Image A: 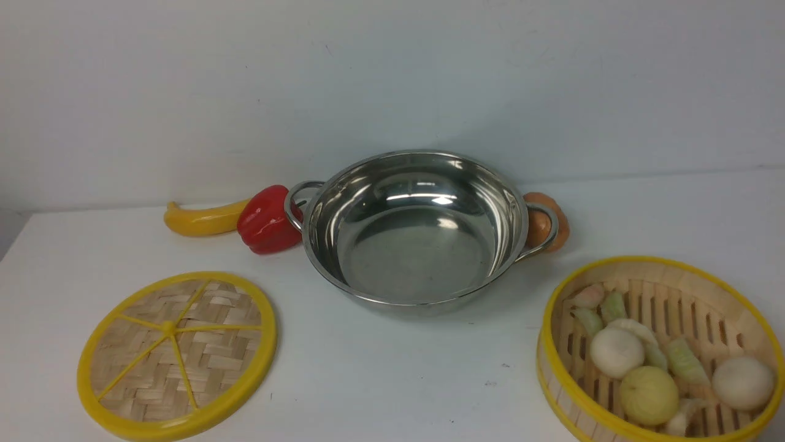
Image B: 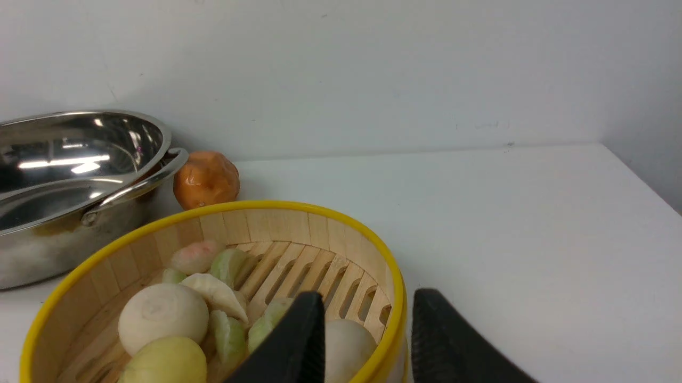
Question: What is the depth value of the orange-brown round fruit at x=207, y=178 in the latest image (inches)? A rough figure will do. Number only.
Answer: 17

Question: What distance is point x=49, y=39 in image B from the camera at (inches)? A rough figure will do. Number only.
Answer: 20

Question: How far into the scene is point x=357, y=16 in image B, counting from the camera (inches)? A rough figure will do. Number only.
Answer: 19

